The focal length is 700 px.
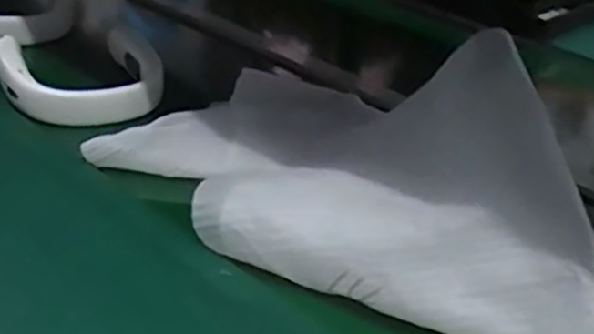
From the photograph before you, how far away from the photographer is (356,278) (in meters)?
0.558

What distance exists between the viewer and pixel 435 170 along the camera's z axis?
709mm

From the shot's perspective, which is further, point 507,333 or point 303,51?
point 303,51

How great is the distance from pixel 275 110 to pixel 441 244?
0.334 m

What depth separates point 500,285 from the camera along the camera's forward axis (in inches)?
20.78

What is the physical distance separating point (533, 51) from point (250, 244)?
944mm

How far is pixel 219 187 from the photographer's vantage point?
62.2cm

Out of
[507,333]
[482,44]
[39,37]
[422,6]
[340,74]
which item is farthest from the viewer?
[340,74]

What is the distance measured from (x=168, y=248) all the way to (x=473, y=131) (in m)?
0.312

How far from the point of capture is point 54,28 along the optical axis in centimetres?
103.8

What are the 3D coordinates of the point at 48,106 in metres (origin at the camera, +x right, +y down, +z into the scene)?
(-0.284, -0.069, 0.802)

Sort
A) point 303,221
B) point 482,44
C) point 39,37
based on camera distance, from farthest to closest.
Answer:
point 39,37
point 482,44
point 303,221

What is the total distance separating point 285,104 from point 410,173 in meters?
0.187

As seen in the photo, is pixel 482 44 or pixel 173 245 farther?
pixel 482 44

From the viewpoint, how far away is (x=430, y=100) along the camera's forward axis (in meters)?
0.722

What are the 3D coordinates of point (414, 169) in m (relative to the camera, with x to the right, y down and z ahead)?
(0.120, 0.003, 0.727)

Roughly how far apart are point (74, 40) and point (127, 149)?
0.437 m

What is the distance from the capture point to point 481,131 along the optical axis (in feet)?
2.223

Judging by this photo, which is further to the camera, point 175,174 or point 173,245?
point 175,174

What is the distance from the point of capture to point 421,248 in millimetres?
548

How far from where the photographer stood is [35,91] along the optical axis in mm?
800

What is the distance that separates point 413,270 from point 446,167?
0.181 meters

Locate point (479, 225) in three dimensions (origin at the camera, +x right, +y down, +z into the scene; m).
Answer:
(0.139, 0.045, 0.539)
